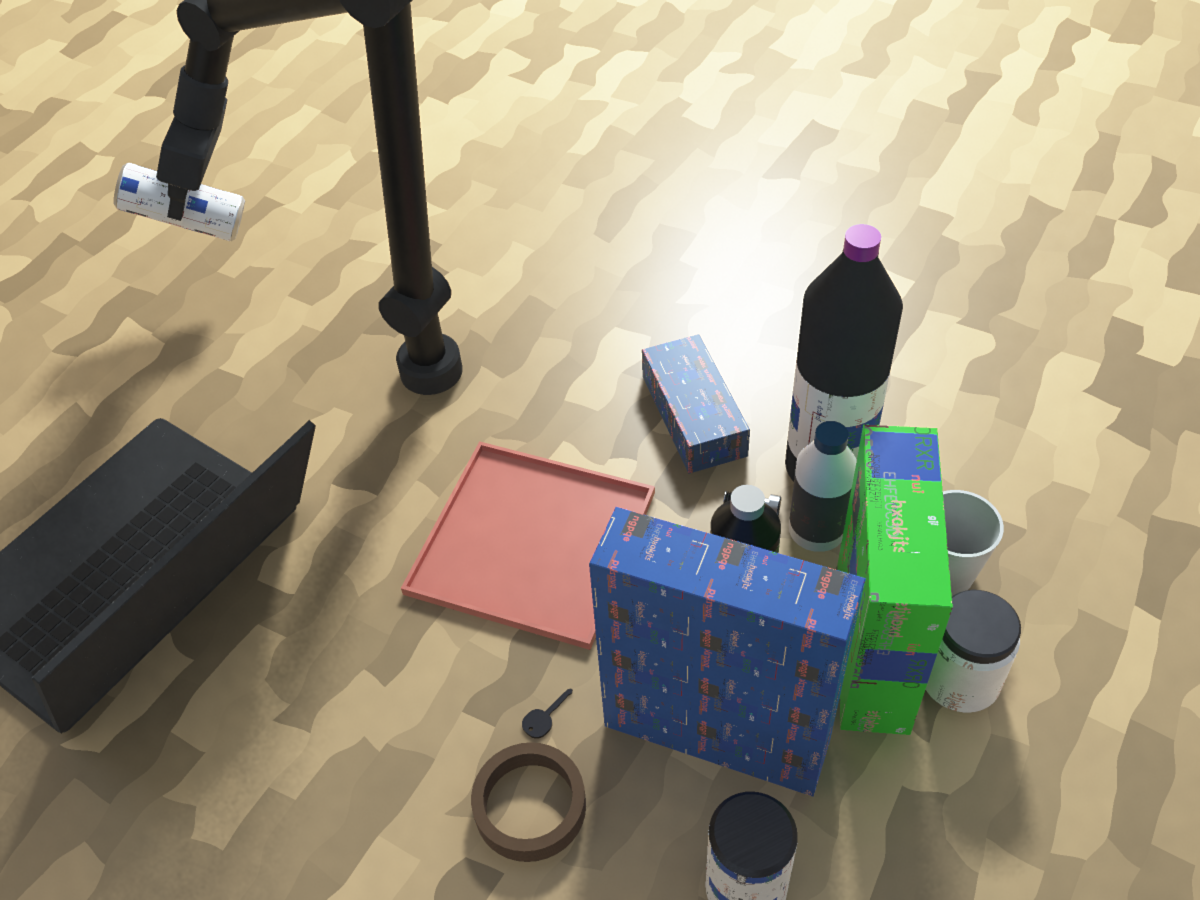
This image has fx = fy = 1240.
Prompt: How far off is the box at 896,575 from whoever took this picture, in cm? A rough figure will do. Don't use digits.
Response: Ninety-five centimetres

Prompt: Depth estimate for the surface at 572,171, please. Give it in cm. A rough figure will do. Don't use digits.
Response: One hundred sixty-one centimetres

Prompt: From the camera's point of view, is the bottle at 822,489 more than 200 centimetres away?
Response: No

